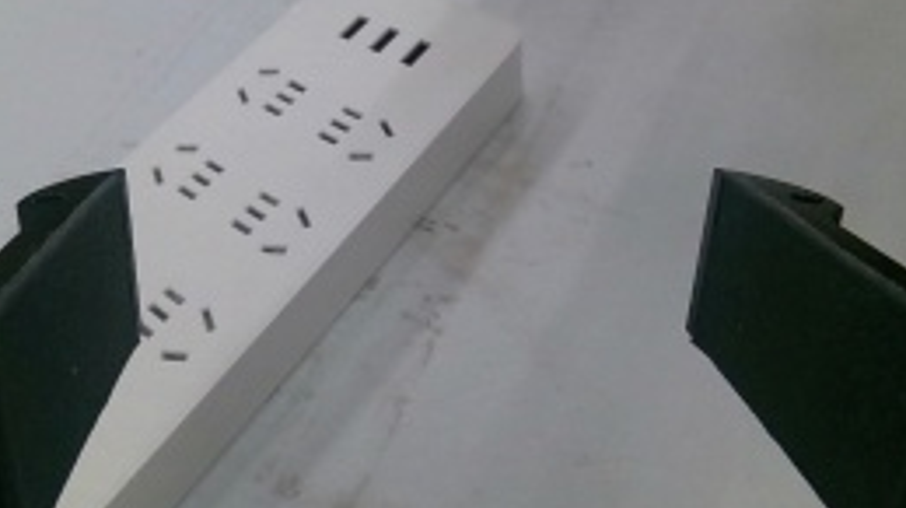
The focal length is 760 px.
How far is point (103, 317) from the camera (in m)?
0.10
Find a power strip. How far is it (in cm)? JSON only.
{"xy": [292, 173], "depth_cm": 24.6}
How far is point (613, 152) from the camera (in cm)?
26.7
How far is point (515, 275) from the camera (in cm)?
24.3
